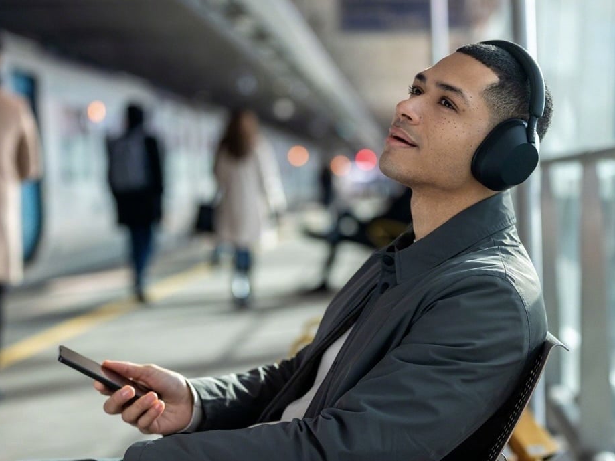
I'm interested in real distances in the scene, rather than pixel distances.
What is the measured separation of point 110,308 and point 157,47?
6.80 metres

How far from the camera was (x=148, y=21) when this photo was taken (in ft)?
38.5

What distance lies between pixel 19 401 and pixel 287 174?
33.3m

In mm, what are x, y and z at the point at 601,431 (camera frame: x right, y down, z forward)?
(1142, 780, 3730)

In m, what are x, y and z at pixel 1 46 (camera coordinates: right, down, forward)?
(-1.57, -0.94, 4.88)

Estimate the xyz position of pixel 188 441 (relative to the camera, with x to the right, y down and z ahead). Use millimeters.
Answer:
(-190, 338, 1527)

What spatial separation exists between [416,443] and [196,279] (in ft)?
30.7

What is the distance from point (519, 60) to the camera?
1680 millimetres

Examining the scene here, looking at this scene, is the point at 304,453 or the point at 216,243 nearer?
the point at 304,453

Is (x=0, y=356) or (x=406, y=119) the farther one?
(x=0, y=356)

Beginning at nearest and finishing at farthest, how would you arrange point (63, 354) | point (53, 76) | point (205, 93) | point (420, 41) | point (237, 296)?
point (63, 354)
point (237, 296)
point (53, 76)
point (420, 41)
point (205, 93)

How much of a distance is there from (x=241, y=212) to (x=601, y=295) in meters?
4.66

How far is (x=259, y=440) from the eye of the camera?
4.92ft

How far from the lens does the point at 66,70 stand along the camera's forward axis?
40.1 ft

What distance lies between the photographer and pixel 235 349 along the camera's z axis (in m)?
6.18

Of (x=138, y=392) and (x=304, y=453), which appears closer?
(x=304, y=453)

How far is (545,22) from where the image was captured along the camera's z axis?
7.42 meters

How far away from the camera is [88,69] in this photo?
13509mm

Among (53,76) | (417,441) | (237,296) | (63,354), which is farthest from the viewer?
(53,76)

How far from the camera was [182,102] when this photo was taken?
20.6 m

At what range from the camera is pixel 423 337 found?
148 cm

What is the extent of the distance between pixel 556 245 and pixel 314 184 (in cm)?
4226

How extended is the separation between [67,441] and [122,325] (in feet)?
10.2
